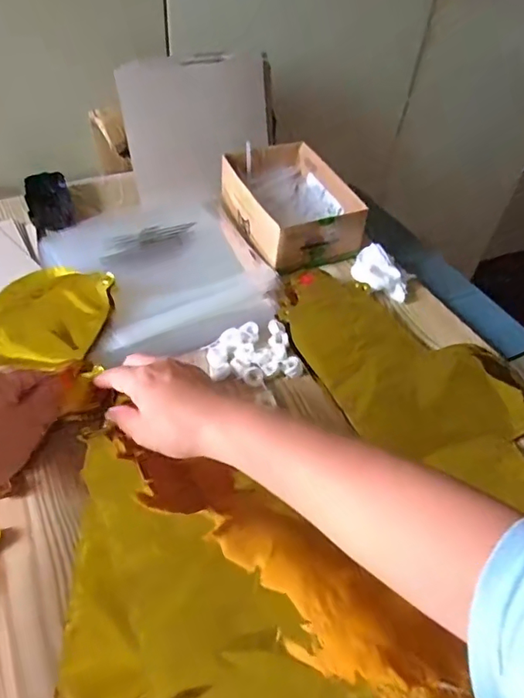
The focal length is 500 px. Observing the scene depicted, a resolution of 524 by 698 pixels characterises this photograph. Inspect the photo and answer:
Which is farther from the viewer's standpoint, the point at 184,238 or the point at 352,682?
the point at 184,238

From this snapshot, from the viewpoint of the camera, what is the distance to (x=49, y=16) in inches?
24.87

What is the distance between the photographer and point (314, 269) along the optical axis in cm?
59.9

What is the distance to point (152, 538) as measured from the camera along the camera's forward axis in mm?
394

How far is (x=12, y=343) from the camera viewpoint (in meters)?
0.487

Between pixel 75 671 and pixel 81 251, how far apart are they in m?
0.433

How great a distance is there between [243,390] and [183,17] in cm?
52.3

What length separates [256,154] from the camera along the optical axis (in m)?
0.698

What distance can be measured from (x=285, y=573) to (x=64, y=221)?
1.689 feet

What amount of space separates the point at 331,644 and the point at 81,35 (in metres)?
0.758

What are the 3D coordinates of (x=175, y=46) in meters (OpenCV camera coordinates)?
(-0.120, -0.418, 0.689)

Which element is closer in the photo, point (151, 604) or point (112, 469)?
point (151, 604)

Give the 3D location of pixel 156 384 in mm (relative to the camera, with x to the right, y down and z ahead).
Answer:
(-79, 26, 374)

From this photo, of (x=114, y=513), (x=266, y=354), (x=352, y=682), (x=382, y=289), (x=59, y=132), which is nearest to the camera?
(x=352, y=682)

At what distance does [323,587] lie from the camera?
0.373 metres

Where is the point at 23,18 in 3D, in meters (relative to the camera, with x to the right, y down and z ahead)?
(-0.294, -0.408, 0.615)

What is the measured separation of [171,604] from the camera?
0.360 meters

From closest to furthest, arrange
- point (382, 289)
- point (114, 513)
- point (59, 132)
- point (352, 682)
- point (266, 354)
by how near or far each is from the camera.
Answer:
point (352, 682), point (114, 513), point (266, 354), point (382, 289), point (59, 132)

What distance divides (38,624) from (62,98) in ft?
2.093

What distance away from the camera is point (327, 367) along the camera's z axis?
0.508m

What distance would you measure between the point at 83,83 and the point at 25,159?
0.432ft

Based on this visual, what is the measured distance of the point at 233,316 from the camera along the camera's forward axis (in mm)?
545
